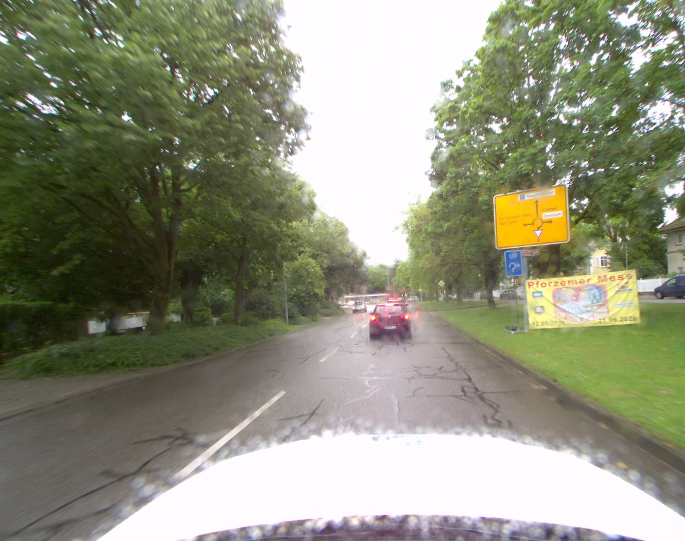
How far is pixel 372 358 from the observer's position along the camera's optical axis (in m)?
9.13

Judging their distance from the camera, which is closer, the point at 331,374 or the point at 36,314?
the point at 331,374

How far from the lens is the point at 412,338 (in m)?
13.7

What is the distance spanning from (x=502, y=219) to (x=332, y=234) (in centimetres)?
2966

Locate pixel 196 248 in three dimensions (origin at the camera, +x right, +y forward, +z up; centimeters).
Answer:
(-734, 1955, 105)

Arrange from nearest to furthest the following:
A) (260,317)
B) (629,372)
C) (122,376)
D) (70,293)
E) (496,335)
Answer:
1. (629,372)
2. (122,376)
3. (496,335)
4. (70,293)
5. (260,317)

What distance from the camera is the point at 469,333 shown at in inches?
530

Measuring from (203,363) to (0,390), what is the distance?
404 centimetres

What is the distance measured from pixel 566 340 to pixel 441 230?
12475 mm

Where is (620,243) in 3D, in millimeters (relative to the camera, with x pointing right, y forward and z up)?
(29859, 33886, 2975)

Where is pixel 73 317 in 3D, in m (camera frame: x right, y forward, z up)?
(-9.70, 14.35, -1.80)

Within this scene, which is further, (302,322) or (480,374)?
(302,322)

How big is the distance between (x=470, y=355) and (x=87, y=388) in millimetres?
8768

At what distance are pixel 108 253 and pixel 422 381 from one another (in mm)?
13696

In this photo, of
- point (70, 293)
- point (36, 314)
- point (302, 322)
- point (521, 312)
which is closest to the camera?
point (36, 314)

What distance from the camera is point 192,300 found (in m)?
24.5

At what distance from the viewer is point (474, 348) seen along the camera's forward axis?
10158mm

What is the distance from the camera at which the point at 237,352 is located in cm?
1331

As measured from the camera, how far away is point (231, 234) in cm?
1863

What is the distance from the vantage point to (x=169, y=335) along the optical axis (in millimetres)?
14742

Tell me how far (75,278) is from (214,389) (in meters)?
11.1

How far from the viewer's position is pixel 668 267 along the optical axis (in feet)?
125

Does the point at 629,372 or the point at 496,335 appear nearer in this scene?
the point at 629,372
